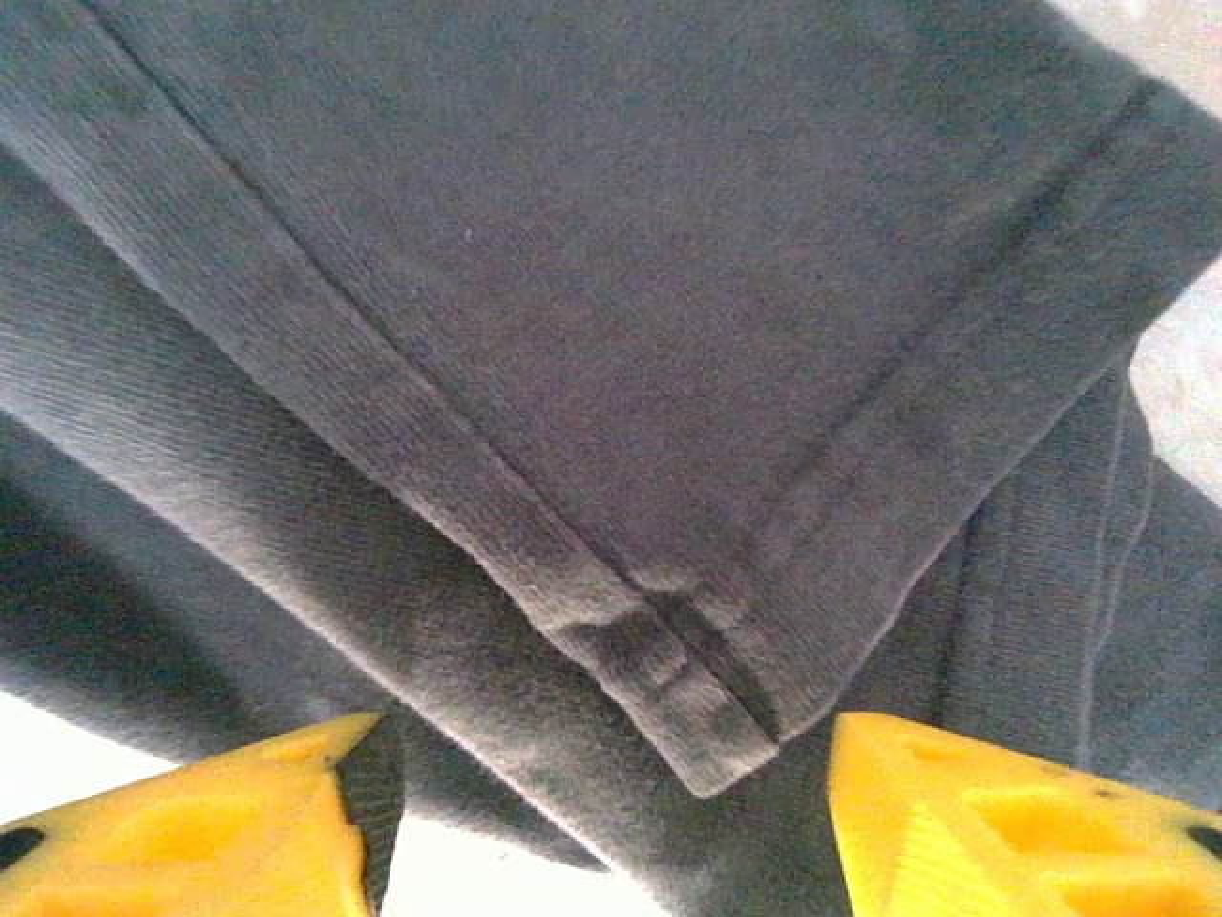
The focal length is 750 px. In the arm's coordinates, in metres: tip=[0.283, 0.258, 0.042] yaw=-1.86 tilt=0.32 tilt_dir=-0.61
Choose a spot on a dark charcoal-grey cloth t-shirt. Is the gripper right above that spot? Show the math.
Dark charcoal-grey cloth t-shirt: at (694, 304)
Going straight down, the gripper lands at: (605, 702)
Error right in the picture: about 0.015 m
Error up in the picture: about 0.056 m
Picture right, in the arm's axes = (cos(yaw), sin(yaw)) = (cos(-1.86), sin(-1.86)) = (-0.285, -0.958)
Picture up, in the arm's axes = (-sin(yaw), cos(yaw)) = (0.958, -0.285)
Move = error right * picture right + error up * picture up = 0.015 * (-0.285, -0.958) + 0.056 * (0.958, -0.285) = (0.049, -0.030) m
New position = tip + move = (0.283, 0.258) + (0.049, -0.030) = (0.332, 0.228) m
Length of the move = sqrt(0.049^2 + (-0.030)^2) = 0.057 m
Lined up (within 0.02 m)? 0.057 >= 0.02, so no
